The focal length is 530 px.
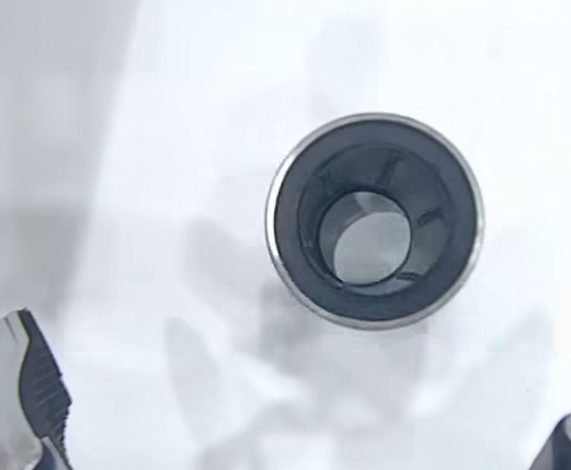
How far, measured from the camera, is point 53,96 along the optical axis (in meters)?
0.207

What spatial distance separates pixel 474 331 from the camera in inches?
7.16

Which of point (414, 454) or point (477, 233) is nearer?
point (477, 233)

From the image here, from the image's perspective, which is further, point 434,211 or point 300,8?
point 300,8

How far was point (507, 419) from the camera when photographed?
178mm

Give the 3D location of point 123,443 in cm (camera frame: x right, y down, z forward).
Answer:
(-6.3, 7.8, 19.7)

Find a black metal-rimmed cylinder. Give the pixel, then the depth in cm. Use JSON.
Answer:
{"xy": [374, 238], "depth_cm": 18.8}

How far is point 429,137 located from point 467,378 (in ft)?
0.335

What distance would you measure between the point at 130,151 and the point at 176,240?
0.123 feet

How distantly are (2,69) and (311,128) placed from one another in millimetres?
122

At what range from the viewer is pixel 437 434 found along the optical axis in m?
0.182

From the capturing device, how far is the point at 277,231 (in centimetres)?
12.6

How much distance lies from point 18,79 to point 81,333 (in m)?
0.100

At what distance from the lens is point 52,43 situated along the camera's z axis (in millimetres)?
208

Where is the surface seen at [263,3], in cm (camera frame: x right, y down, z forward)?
(-0.9, -8.6, 19.8)

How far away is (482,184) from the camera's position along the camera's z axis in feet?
0.604

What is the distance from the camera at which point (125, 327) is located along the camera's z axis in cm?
19.9
